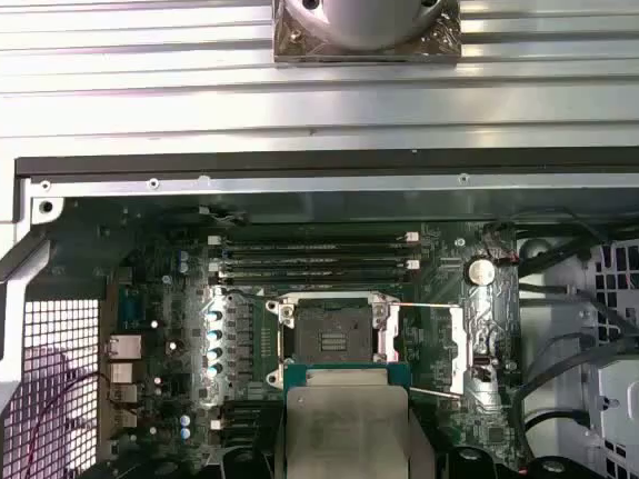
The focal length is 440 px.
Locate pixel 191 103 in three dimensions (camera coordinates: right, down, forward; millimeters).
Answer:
(-110, -117, 383)

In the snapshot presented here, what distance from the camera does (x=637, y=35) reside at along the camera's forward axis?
1.224 feet

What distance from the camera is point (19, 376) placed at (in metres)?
0.21

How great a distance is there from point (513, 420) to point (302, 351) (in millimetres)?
165

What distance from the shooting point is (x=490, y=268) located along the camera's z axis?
1.094 ft

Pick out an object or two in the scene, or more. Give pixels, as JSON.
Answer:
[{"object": "cpu cover", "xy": [457, 349]}]

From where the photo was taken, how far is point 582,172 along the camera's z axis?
0.19m

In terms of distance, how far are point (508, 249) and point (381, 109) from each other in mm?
156

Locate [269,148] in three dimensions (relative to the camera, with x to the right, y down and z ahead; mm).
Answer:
(-43, -78, 381)

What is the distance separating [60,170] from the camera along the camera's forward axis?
0.655ft

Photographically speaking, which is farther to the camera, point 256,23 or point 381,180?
point 256,23

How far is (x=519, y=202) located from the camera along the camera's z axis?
0.28m

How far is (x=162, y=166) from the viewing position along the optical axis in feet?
0.65

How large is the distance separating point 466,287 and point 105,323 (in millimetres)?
267

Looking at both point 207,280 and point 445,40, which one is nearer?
point 207,280

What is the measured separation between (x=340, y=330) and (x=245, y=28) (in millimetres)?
272

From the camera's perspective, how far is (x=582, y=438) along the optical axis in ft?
1.10

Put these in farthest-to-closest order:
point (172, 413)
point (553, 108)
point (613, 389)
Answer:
point (553, 108) → point (172, 413) → point (613, 389)
